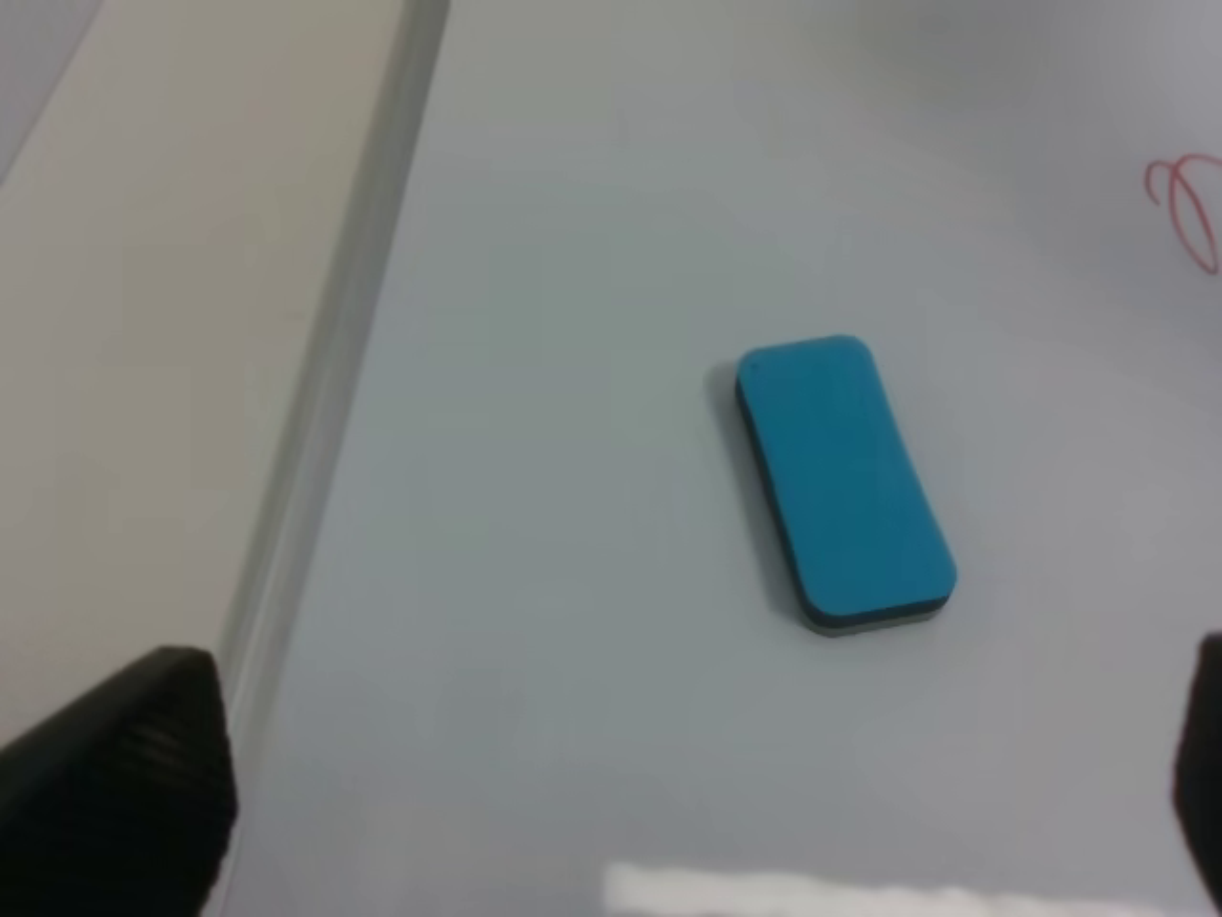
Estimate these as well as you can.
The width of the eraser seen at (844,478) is 50 mm.
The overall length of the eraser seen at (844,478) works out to 108 mm.
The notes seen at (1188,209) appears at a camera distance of 470 mm.
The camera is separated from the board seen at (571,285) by 461 mm.
